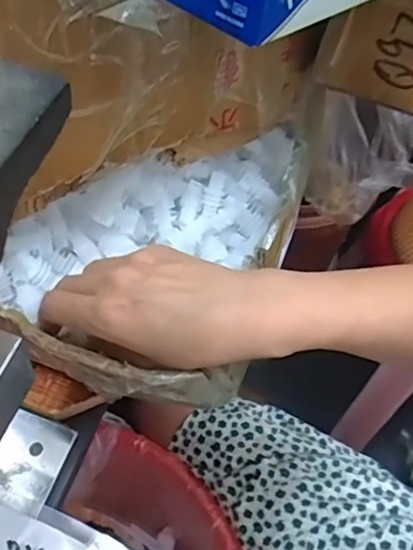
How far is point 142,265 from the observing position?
1.028 feet

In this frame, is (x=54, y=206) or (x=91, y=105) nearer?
(x=91, y=105)

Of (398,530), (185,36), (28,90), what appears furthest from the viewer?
(398,530)

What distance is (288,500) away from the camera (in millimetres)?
525

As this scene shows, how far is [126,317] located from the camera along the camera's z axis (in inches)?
11.65

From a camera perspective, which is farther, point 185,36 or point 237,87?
point 237,87

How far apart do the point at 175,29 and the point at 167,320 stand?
0.496ft

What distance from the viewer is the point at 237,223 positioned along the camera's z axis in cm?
41.3

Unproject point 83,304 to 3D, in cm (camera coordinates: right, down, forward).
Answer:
(-6.7, 1.6, 30.4)

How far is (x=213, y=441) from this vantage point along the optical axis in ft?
1.835

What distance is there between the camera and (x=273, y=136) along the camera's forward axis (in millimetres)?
415

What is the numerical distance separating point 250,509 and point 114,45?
1.398 ft

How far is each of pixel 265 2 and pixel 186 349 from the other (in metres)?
0.171

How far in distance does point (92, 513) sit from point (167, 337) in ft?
1.575

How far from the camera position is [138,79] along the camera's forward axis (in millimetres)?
296

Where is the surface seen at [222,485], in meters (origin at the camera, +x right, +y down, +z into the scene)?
(0.013, 0.197, 0.546)

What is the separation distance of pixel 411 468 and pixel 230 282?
831 millimetres

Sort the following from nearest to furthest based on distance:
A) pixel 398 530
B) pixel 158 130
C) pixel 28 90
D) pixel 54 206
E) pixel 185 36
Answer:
pixel 28 90
pixel 185 36
pixel 158 130
pixel 54 206
pixel 398 530

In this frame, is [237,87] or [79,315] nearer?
[79,315]

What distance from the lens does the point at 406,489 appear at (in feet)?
1.790

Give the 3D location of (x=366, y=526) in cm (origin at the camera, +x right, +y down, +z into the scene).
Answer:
(13.2, 21.1, 50.4)

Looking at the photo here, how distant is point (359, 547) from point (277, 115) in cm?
35.6

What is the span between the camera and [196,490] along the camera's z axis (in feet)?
1.826
